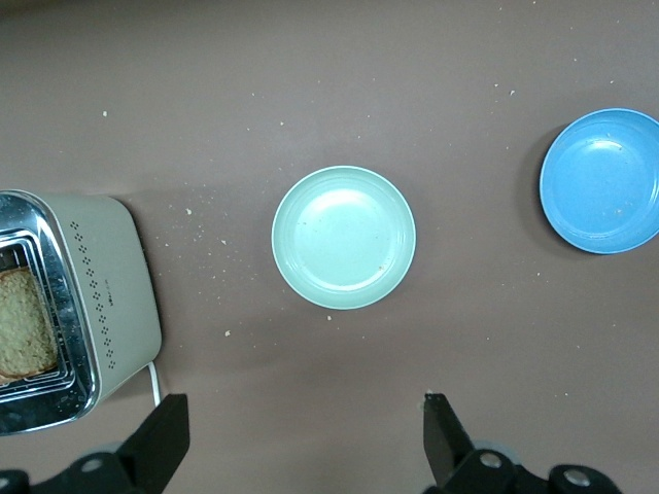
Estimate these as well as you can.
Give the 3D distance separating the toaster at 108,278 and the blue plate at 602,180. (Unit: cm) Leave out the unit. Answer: 66.3
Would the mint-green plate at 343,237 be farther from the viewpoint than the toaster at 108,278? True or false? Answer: True
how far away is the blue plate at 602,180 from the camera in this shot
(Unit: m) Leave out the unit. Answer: 0.559
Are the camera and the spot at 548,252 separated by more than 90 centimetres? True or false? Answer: False
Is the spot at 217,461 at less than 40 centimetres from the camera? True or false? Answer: False
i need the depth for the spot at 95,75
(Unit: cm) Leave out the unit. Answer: 54.9
